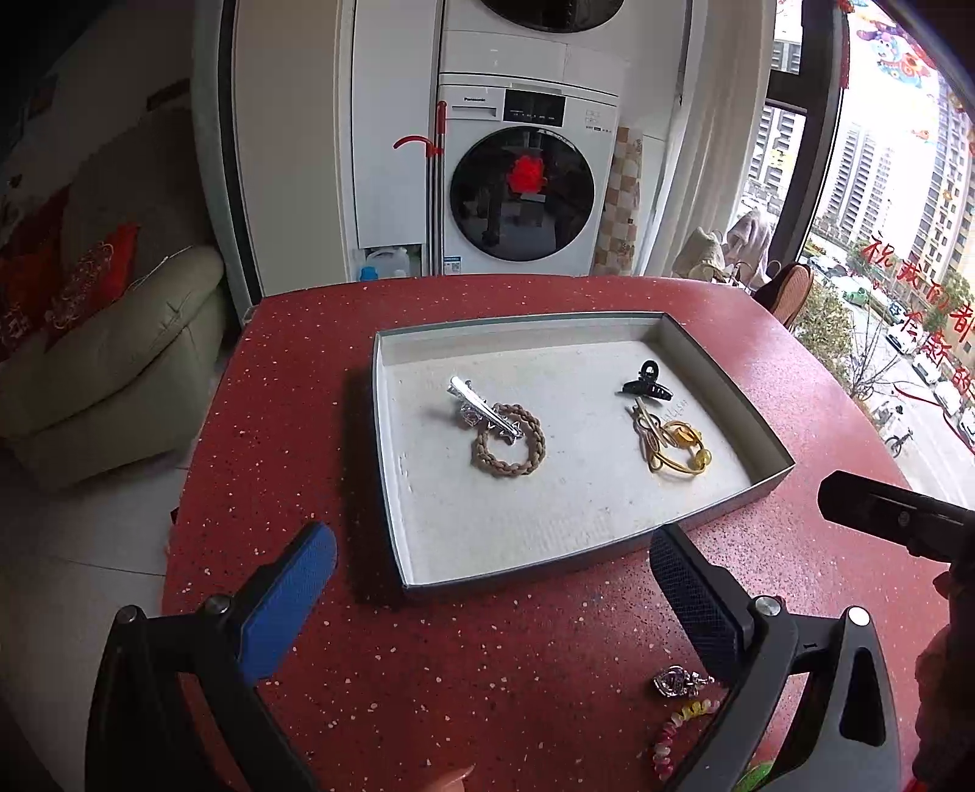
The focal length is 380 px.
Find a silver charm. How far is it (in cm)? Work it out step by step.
Position in the image: (475, 410)
Endpoints: (449, 385), (514, 441)
Span in pixels = √((514 - 449)² + (441 - 385)²) = 86 px
Actual span ≈ 6.1 cm
Depth = focal length × actual span / span in pixels = 380 × 6.1 / 86 = 27.0 cm
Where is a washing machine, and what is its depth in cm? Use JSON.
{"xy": [526, 147], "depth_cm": 96.7}
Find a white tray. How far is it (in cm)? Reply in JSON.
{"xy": [462, 523], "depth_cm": 22.0}
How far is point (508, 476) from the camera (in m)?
0.24
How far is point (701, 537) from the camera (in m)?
0.22
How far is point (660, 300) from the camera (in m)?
0.46
